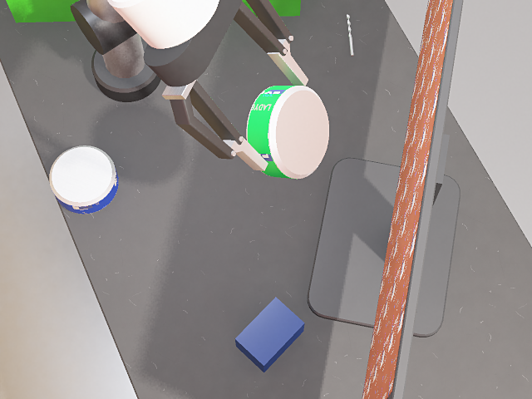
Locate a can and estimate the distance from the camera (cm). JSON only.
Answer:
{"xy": [288, 130], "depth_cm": 86.1}

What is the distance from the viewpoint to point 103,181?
1.227 metres

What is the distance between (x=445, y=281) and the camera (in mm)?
1202

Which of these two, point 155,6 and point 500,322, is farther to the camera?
point 500,322

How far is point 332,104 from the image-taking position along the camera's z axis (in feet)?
4.287

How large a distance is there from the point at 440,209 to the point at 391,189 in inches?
2.70

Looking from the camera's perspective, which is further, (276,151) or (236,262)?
(236,262)

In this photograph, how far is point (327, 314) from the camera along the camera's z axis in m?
1.186

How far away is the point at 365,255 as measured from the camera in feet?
3.986

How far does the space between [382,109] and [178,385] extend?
0.457 metres

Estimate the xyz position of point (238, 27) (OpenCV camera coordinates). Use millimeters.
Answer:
(-38, -241, 1352)

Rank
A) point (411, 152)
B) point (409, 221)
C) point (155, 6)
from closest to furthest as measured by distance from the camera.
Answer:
point (155, 6) → point (409, 221) → point (411, 152)

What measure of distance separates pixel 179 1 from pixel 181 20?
0.016 m

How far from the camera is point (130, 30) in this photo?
117.5 cm

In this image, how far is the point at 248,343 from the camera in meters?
1.143

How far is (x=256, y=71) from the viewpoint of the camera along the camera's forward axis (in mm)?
1326

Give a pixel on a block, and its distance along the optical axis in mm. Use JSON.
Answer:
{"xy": [269, 334], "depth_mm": 1147}

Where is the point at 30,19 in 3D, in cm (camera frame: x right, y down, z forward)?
(-33.0, -25.2, 135.0)

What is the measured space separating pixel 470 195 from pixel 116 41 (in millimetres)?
493
